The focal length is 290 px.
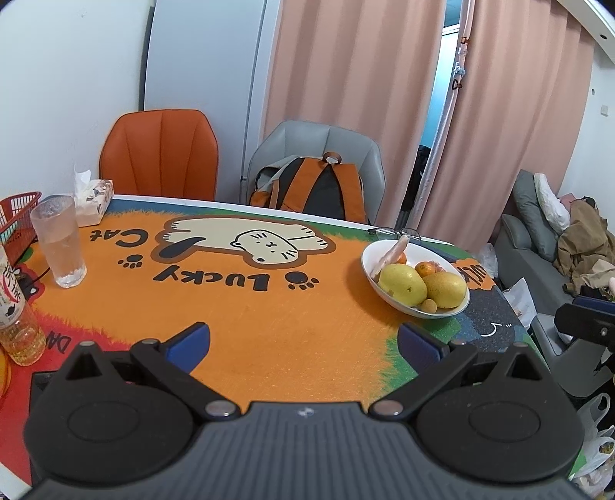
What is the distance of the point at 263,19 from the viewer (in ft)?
2.683

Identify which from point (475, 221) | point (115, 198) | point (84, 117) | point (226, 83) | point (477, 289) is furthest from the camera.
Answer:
point (475, 221)

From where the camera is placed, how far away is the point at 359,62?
4.227ft

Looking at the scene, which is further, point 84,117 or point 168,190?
point 168,190

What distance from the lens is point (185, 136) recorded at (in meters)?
0.971

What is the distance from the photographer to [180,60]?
87.2 centimetres

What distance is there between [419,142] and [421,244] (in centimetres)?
121.7

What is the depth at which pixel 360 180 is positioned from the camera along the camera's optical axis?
36.00 inches

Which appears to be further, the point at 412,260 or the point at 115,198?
the point at 115,198

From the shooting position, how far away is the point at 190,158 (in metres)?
0.999

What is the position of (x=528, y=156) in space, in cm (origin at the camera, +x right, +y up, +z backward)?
(169.8, 76.3, -157.3)

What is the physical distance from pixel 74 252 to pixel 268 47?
1.014 m

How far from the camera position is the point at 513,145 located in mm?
1506

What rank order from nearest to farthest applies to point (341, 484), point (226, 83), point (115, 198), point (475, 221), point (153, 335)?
point (341, 484), point (153, 335), point (115, 198), point (226, 83), point (475, 221)

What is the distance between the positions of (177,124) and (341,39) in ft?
3.271

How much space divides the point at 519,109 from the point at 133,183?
2.291 meters

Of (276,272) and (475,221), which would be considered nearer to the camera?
(276,272)

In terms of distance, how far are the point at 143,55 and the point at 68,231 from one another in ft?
3.411

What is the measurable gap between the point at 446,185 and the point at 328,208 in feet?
4.007

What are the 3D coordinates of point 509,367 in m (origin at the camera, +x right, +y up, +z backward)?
(0.065, -0.035, -0.068)

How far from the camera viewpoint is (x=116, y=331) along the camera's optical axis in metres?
0.298

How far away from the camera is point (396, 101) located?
4.616 ft

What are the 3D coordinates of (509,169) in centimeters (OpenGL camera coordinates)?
(149.3, 63.4, -162.0)
